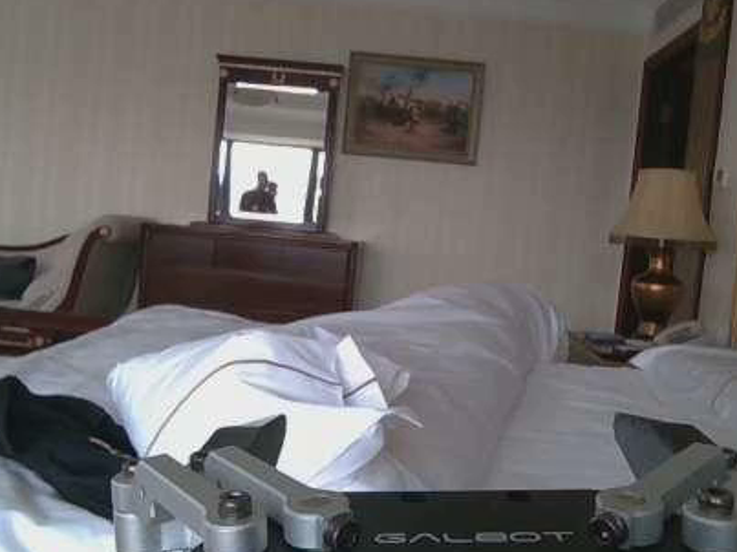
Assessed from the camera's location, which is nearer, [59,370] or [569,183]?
[59,370]

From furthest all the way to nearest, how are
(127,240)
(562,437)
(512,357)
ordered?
(127,240) → (512,357) → (562,437)

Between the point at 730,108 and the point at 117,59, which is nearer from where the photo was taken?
the point at 730,108

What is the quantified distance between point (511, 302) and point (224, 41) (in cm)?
293.3

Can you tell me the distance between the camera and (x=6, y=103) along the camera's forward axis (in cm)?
440.4

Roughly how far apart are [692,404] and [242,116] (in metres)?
3.170

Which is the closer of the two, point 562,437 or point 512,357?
point 562,437

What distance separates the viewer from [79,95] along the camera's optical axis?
4378mm

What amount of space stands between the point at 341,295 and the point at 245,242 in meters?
0.579

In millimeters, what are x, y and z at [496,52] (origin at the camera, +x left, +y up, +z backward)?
(-762, 1333, -4218)

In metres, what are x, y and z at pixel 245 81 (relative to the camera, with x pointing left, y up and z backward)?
(0.717, 1.149, -4.271)

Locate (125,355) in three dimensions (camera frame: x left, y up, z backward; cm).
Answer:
(54.7, -17.9, -166.2)

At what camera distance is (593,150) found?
4219 millimetres

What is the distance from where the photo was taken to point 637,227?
2897 millimetres

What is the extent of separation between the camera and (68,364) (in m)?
1.543

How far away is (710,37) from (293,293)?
238.6 cm

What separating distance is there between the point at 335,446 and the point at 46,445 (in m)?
0.466

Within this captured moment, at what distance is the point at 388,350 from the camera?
4.514 feet

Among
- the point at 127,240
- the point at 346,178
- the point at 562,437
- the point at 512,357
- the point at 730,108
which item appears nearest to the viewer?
the point at 562,437

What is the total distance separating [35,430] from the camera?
96.6 centimetres

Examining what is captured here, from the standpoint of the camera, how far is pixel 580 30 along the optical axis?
4.179 meters

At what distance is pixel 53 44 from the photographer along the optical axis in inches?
171.91

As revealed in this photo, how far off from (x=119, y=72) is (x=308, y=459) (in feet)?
13.714
